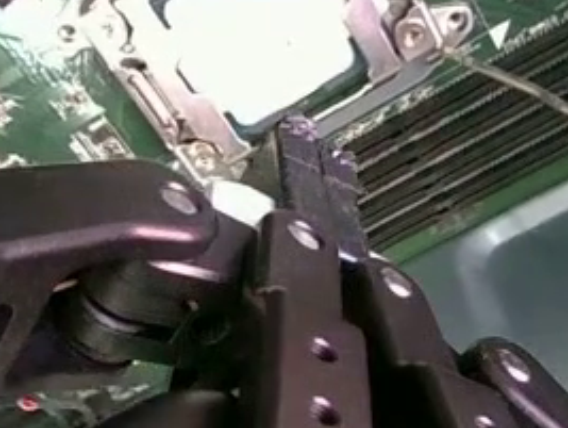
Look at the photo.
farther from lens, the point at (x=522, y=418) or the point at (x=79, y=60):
The point at (x=79, y=60)
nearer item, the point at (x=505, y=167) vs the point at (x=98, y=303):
The point at (x=98, y=303)
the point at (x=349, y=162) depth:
6 inches
